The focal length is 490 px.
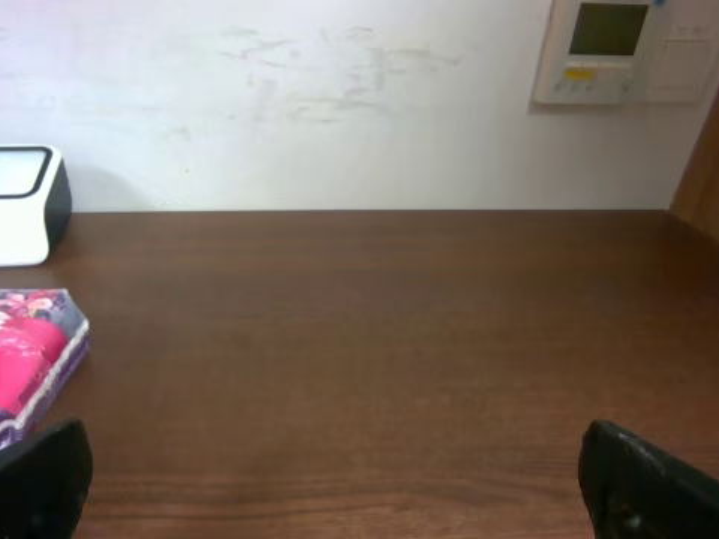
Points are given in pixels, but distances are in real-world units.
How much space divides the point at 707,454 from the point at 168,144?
573mm

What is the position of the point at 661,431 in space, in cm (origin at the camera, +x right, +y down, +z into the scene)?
(20.4, 11.0, 34.0)

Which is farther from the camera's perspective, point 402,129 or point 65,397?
point 402,129

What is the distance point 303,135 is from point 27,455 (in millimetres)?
542

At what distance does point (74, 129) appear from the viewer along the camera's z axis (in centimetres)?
53.3

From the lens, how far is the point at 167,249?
512 millimetres

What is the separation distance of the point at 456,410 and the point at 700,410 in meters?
0.179

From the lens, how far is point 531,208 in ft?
2.251

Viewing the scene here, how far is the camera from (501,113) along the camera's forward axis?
0.608 metres

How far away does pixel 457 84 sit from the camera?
582 mm

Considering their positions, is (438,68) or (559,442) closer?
(559,442)

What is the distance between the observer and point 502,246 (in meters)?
0.579

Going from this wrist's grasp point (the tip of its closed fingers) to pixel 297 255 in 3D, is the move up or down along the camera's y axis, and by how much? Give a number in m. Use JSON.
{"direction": "up", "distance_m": 0.050}

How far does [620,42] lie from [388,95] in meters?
0.278

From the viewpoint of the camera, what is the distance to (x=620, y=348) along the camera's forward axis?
422 millimetres

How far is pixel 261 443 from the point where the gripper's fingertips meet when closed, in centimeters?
22.6

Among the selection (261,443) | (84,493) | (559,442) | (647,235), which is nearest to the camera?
(84,493)

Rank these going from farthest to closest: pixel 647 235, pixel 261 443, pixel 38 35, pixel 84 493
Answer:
pixel 647 235 → pixel 38 35 → pixel 261 443 → pixel 84 493

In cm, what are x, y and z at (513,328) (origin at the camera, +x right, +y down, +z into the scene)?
(13.4, 5.2, 43.5)

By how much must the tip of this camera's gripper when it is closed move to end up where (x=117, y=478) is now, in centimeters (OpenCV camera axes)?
(-13.3, 8.6, 17.6)

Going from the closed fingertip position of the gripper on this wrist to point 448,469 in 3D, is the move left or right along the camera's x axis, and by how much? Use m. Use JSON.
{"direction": "right", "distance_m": 0.060}

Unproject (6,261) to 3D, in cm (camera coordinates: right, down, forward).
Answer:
(-34.7, -0.8, 45.5)

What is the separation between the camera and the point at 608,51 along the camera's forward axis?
584 mm

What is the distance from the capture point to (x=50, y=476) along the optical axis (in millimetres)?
79

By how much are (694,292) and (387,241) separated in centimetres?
32.1

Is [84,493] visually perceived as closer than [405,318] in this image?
Yes

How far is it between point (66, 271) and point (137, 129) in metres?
0.189
